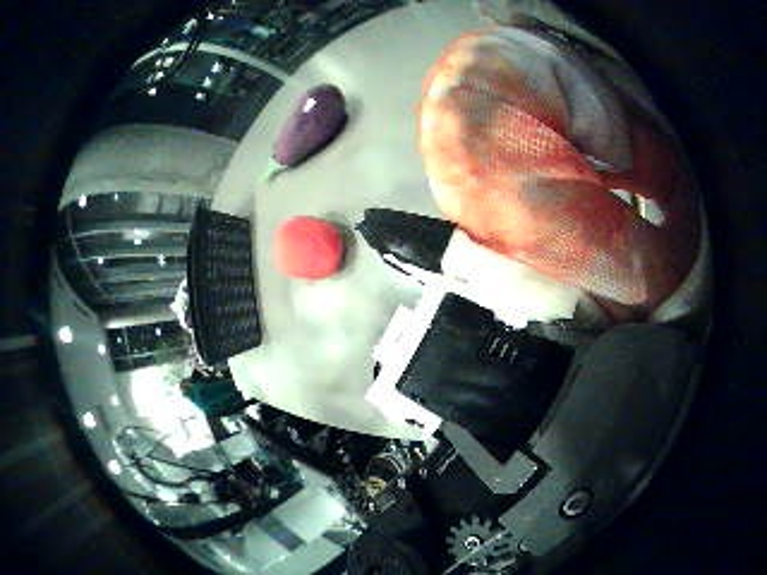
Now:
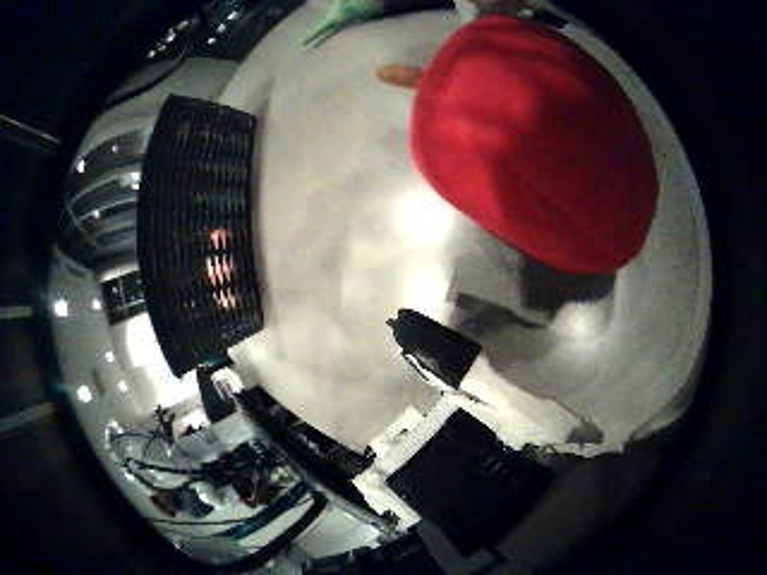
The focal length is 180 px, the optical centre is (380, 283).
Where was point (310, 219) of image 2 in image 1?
[277, 279]
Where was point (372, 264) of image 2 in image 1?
[296, 293]
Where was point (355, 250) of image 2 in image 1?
[291, 289]
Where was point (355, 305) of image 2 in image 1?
[294, 312]
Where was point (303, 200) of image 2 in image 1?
[274, 270]
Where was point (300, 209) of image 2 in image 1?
[273, 275]
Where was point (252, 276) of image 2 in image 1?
[254, 311]
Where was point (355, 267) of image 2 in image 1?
[292, 295]
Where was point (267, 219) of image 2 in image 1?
[260, 280]
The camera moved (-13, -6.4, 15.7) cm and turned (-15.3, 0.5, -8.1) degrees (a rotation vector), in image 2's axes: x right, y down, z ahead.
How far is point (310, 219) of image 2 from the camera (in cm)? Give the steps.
Same point in image 1: (277, 279)
Lens distortion: too large to triangulate
Depth ~ 13.2 cm
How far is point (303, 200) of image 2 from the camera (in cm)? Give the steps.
Same point in image 1: (274, 270)
Lens distortion: too large to triangulate
Depth ~ 13.2 cm
